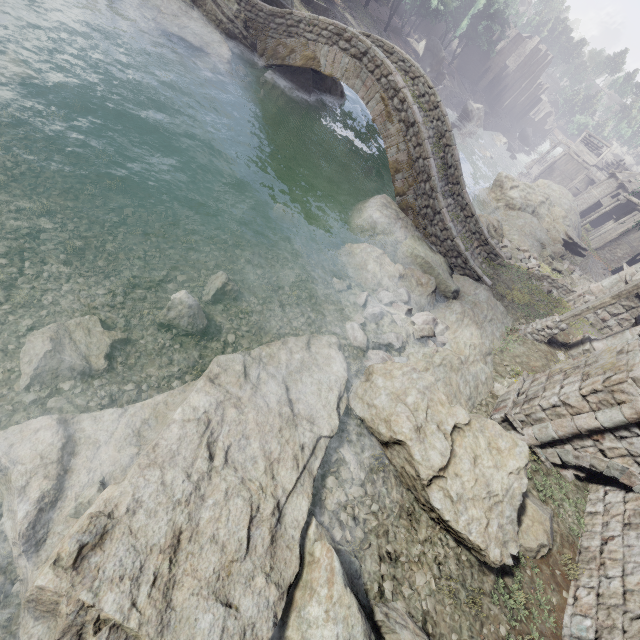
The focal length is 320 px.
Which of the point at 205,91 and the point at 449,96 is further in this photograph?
the point at 449,96

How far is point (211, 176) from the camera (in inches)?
466

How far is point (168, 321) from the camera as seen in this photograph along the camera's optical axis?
7.56 metres

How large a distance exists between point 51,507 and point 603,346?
16.7m

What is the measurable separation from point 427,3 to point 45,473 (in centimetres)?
5947

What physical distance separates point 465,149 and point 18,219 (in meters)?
46.5

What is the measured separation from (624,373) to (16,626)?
37.8ft

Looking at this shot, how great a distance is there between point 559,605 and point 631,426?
4.12 meters

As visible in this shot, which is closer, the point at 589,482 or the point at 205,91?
the point at 589,482

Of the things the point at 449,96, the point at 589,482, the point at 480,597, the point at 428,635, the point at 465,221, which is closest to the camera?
the point at 428,635

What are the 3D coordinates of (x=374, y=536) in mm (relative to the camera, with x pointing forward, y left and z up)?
(6344, -1080, -4292)

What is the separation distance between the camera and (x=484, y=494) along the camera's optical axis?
6.00 metres

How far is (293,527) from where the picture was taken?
5570mm

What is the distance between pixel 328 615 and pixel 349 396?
4208 millimetres

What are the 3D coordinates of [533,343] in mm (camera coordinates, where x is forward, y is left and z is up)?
(12828, -8559, -942)

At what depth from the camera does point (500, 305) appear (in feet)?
46.4

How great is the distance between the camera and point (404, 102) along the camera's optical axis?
13156 millimetres

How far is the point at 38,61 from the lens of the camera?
1027cm

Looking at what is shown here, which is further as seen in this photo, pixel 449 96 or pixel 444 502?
pixel 449 96

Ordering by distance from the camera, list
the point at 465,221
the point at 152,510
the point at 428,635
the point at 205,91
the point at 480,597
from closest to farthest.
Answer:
the point at 152,510, the point at 428,635, the point at 480,597, the point at 205,91, the point at 465,221

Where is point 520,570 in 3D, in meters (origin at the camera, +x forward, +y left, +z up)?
(6.75, -4.23, -5.28)

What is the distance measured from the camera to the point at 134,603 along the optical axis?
159 inches

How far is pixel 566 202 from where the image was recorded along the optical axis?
34188 millimetres
